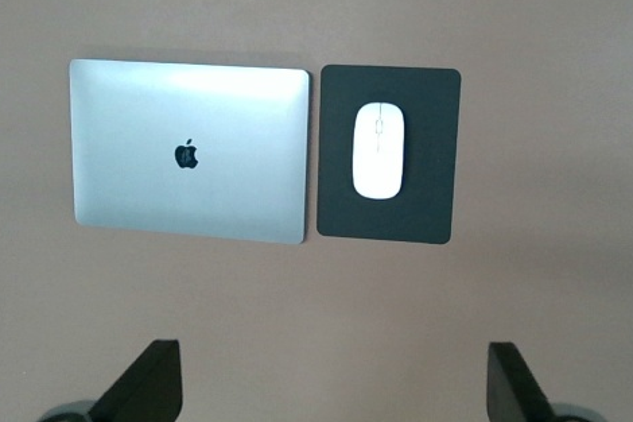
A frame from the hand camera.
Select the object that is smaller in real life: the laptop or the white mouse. white mouse
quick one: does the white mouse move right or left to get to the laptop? left
